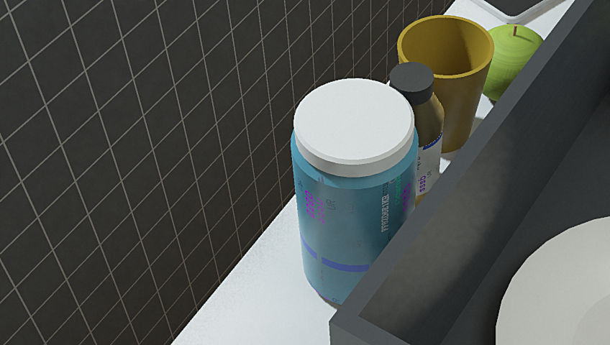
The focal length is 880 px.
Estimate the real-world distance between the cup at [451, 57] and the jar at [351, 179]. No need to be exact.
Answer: 224 mm.
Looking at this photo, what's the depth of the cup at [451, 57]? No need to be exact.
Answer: 694 mm.
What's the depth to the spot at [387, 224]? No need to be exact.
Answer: 545 mm.
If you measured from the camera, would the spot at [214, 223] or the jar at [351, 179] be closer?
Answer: The jar at [351, 179].
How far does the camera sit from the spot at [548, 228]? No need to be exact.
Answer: 644 mm.
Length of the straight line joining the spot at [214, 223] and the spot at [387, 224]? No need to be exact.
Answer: 757 mm.
